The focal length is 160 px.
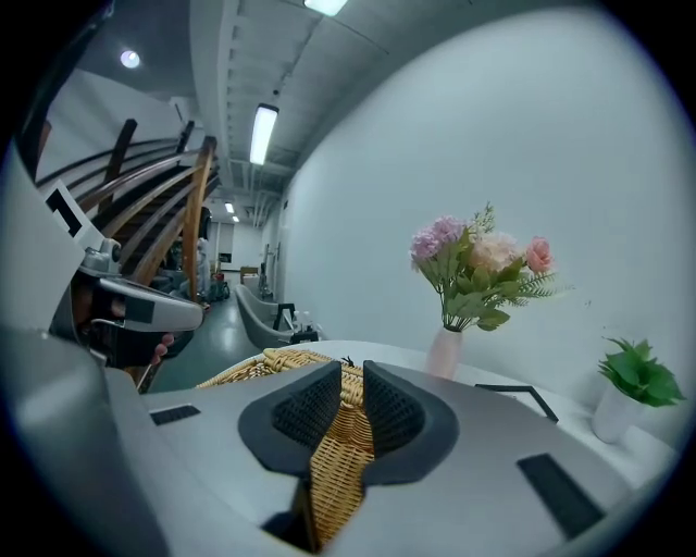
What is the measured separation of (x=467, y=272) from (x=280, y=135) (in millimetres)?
3355

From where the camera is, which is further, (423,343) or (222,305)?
(222,305)

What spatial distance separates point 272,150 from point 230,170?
111.7cm

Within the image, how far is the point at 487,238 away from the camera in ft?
0.668

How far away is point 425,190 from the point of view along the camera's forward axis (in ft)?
1.860

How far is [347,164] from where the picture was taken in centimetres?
109.5

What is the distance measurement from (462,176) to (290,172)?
350.2 centimetres

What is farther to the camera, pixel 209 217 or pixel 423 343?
pixel 209 217

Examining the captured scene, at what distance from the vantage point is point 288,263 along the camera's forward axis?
243.4 cm

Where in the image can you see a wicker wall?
(337, 468)

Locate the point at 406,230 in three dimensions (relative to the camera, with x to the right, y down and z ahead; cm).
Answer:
(22.9, -20.3, 64.5)

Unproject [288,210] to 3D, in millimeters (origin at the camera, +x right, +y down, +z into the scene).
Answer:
(-1120, -1254, 2784)

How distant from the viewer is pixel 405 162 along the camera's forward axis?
0.651m

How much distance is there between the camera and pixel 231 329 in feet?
6.333

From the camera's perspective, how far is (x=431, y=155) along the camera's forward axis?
1.761 ft

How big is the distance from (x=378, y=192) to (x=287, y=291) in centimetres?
206.8

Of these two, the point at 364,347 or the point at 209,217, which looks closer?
the point at 364,347

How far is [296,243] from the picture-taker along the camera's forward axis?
211.8cm
